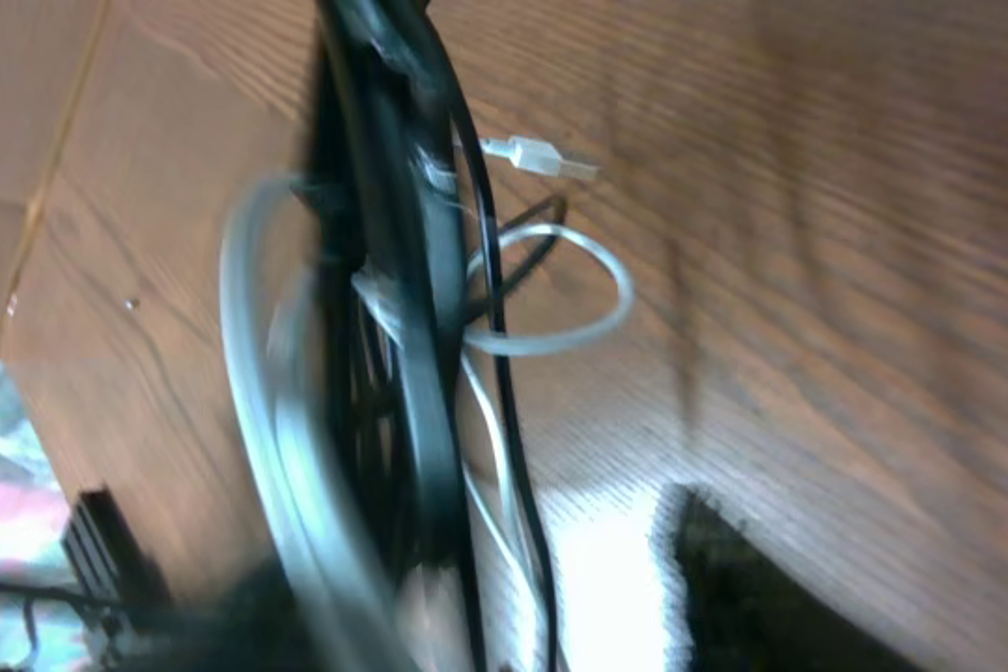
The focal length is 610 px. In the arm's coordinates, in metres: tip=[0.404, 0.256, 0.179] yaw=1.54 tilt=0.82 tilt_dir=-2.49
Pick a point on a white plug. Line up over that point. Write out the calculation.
White plug: pixel (529, 152)
Spot straight below the gripper: (748, 488)
Gap right in the picture ≈ -0.097 m
Gap up in the picture ≈ 0.168 m
Picture right, in the arm's axes = (cos(yaw), sin(yaw)) = (cos(1.54), sin(1.54)) = (0.031, 1.000)
Picture up, in the arm's axes = (-sin(yaw), cos(yaw)) = (-1.000, 0.031)
Move = gap right × picture right + gap up × picture up = -0.097 × (0.031, 1.000) + 0.168 × (-1.000, 0.031) = (-0.171, -0.092) m
Goal = tip + move = (0.404, 0.256) + (-0.171, -0.092) = (0.233, 0.164) m
Distance to move = √((-0.171)² + (-0.092)²) = 0.194 m
Lined up before moving (within 0.02 m)? 0.194 ≥ 0.02, so no
